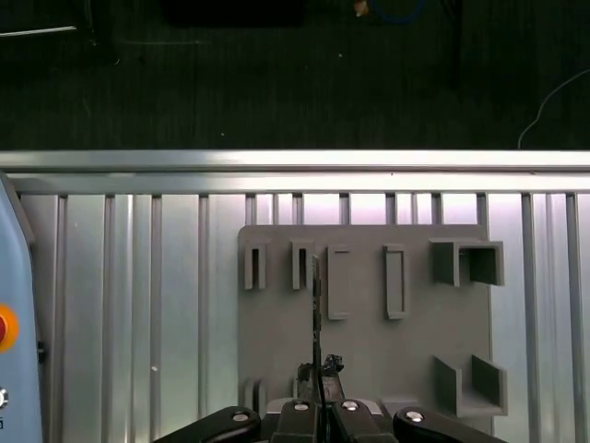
Query: Is pixel column 437, row 111 located more distant from the camera compared to the grey fixture near column 387, row 370?
[A] Yes
[B] No
Result: A
Query: Which is nearer in depth, the worktop near column 139, row 305 or pixel column 76, row 66?
[A] the worktop near column 139, row 305
[B] pixel column 76, row 66
Result: A
Query: Depth to pixel column 387, row 247, please.
[A] 29.2 cm
[B] 6.6 cm
[C] 13.9 cm
Result: A
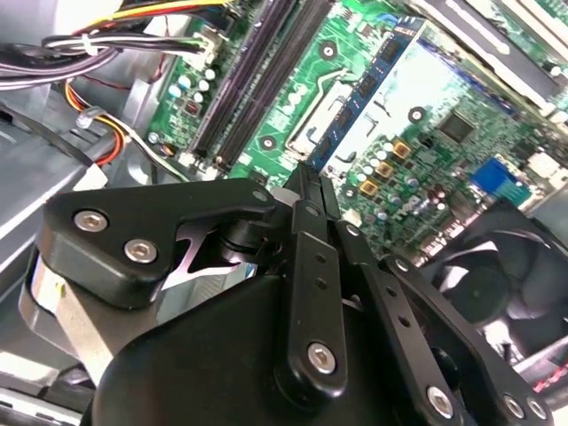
Query: Is the ram near column 335, row 133 located more distant from the camera compared to pixel column 189, row 248?
[A] Yes
[B] No
Result: A
Query: Which is nearer in depth, pixel column 274, row 258 or pixel column 224, row 382?
[A] pixel column 274, row 258
[B] pixel column 224, row 382
Result: B
Query: Depth to pixel column 89, row 355, please.
[A] 7.0 cm
[B] 3.3 cm
Result: A
